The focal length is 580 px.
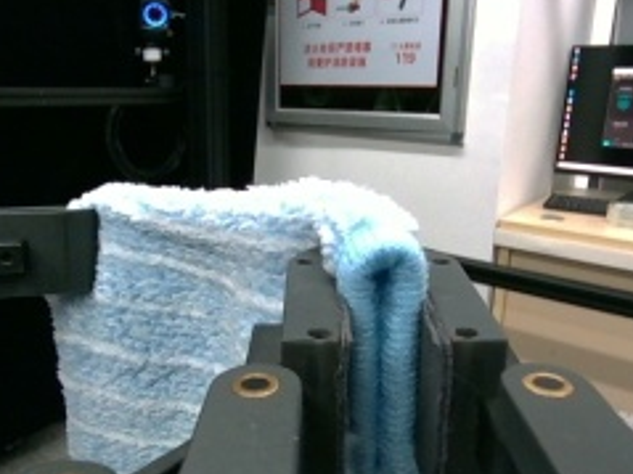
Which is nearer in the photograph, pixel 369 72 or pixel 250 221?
pixel 250 221

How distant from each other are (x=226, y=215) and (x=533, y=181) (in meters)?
1.567

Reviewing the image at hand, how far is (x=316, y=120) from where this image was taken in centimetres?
164.2

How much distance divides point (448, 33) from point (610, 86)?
530 mm

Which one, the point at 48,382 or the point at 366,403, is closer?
the point at 366,403

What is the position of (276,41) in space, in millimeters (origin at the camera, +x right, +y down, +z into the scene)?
(-114, -564, 1678)

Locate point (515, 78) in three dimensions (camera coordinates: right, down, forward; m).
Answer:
(0.458, -0.365, 1.334)

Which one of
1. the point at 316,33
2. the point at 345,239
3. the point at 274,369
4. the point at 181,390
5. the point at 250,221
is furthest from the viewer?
the point at 316,33

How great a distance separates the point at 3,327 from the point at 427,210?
3.696 feet

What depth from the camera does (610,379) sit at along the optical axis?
52.77 inches

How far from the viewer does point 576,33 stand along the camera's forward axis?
1627 mm

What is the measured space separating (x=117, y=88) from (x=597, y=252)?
3.817 ft

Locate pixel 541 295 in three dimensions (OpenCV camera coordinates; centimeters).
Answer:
(41.6, 10.8, 105.6)

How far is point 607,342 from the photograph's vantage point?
1.332 metres

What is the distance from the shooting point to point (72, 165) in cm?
142.2

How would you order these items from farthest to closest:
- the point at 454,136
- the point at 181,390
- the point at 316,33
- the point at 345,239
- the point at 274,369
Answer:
the point at 316,33 > the point at 454,136 > the point at 181,390 > the point at 345,239 > the point at 274,369

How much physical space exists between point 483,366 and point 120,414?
0.130 metres

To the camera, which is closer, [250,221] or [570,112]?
[250,221]

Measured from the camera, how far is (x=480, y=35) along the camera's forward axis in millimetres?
1339

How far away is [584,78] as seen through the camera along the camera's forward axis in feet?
5.264

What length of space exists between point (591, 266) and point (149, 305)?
1.295 m

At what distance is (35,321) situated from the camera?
1.526 metres

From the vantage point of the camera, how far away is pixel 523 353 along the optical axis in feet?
4.796
